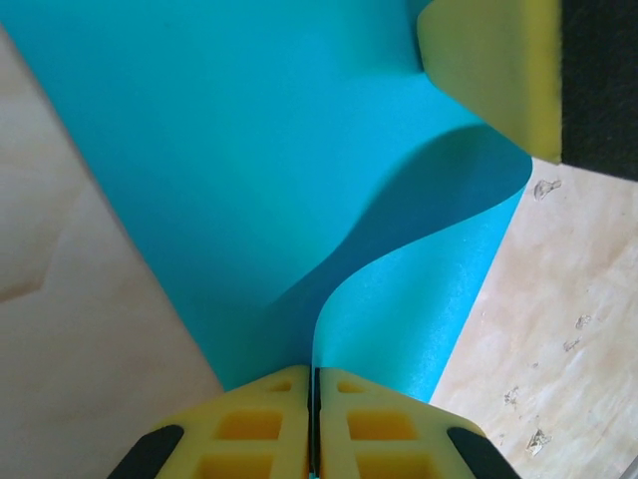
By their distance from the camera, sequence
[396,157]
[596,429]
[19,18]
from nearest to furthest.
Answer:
[19,18], [396,157], [596,429]

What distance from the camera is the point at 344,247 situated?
93 mm

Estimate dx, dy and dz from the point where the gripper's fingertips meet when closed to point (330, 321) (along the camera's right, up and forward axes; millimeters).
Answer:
(4, 15, 2)

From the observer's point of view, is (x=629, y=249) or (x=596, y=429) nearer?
(x=629, y=249)

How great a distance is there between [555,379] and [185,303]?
0.523 feet

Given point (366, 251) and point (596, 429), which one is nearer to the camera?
point (366, 251)

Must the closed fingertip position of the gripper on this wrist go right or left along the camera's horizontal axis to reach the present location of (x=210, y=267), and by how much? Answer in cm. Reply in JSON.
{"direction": "left", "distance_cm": 2.1}

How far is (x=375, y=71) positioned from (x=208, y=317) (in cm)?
6.3

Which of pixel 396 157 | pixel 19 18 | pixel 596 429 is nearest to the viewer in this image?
pixel 19 18

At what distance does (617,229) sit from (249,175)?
0.516 feet

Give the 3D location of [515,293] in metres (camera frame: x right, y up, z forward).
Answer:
(0.069, -0.017, 0.133)

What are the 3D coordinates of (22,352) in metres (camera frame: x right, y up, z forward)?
(-0.049, -0.019, 0.066)

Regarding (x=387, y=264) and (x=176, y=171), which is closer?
(x=176, y=171)

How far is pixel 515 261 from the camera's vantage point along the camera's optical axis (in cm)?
12.8

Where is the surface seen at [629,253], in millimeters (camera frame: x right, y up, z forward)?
(137, -5, 167)

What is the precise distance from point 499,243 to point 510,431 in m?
0.085

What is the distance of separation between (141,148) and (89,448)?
5.9 cm

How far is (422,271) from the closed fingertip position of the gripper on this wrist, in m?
0.042

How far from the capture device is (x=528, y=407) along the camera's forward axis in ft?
0.516

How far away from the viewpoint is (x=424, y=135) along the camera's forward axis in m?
0.096

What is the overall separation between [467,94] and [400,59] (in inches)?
0.74

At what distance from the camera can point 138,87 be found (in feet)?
0.210

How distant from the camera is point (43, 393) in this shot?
69mm

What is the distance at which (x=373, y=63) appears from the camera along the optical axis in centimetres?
8.4

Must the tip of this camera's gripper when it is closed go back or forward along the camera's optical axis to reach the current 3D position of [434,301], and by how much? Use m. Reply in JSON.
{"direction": "forward", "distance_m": 0.019}

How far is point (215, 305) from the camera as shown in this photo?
0.263ft

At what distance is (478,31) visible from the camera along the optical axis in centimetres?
6.6
